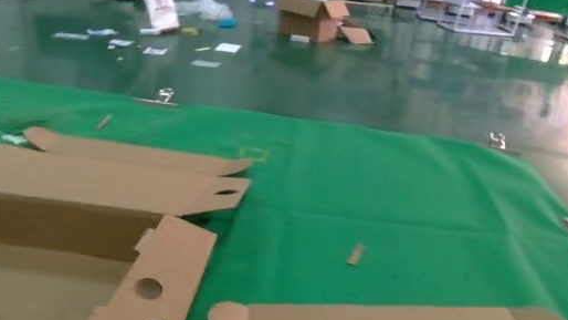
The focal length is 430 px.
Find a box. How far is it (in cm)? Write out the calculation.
Position in the image: (311, 18)
Endpoints: (280, 14), (339, 23)
Span in the image = √((339 − 280)² + (23 − 14)²) = 60 px
Actual span ≈ 57.6 cm
Distance = focal length × actual span / span in the image = 430 × 57.6 / 60 = 412.8 cm
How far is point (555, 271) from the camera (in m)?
0.474
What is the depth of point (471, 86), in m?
3.638
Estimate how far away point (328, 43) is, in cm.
415.9
